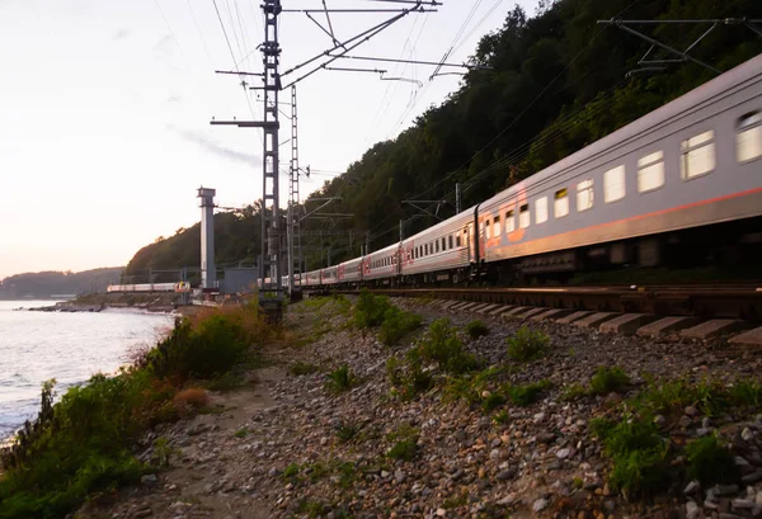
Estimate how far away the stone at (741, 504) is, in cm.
327.7
